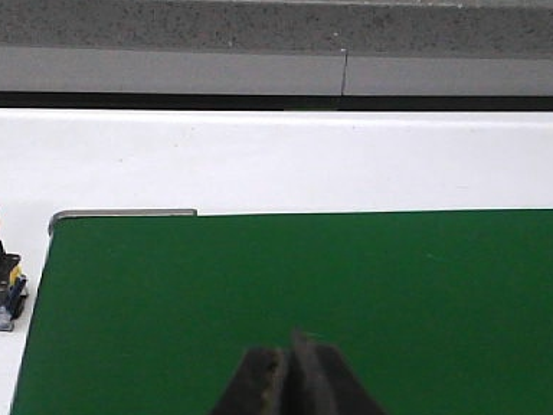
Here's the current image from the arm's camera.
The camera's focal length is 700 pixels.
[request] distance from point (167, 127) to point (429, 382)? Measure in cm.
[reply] The distance is about 31.7 cm.
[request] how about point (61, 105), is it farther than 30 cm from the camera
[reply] Yes
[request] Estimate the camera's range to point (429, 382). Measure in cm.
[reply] Somewhere near 31.9 cm.
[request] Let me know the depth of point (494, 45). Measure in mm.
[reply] 536 mm from the camera.
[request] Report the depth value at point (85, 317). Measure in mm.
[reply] Estimated at 342 mm.
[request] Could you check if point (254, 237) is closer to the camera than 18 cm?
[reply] No
